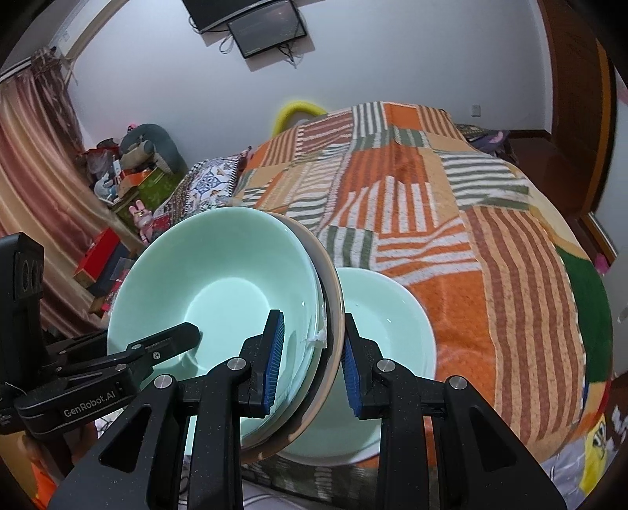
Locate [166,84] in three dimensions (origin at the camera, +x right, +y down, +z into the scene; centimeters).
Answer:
(-95.5, -120.1, 110.9)

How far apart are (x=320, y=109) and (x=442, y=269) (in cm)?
146.5

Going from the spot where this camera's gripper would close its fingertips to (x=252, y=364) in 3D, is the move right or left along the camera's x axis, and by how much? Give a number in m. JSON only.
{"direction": "left", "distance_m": 0.020}

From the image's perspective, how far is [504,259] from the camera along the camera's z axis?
195 millimetres

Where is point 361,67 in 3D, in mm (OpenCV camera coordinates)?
(329, -1168, 1093)

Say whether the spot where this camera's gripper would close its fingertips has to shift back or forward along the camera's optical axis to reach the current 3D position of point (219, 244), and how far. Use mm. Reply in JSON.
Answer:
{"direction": "forward", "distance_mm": 33}

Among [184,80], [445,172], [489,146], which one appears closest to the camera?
[445,172]

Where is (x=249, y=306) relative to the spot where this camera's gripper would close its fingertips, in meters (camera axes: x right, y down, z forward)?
(-0.040, -0.006, 0.030)

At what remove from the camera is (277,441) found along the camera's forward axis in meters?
0.078

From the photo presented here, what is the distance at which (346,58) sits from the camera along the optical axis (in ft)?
3.463

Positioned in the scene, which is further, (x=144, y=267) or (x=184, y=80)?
(x=184, y=80)

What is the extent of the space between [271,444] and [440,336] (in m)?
0.172

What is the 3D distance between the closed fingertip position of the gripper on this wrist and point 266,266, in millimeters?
48

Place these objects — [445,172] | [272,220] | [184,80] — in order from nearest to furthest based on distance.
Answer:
[272,220] < [445,172] < [184,80]

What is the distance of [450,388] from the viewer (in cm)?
6.0

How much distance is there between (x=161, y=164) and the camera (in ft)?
4.522

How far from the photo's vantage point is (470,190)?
0.295 metres

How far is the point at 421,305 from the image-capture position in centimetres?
21.4

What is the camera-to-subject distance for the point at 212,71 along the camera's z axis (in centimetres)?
109.9

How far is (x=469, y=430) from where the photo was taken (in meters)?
0.043

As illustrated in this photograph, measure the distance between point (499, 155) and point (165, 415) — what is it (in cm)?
171.5

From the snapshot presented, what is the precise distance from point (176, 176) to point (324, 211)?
1.579 metres

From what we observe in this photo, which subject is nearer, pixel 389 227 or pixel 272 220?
pixel 272 220

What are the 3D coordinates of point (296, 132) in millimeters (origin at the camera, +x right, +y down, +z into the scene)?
(-39, -455, 770)

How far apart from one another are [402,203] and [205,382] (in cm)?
34.6

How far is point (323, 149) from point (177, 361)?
64.5 centimetres

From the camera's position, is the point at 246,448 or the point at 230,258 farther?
the point at 230,258
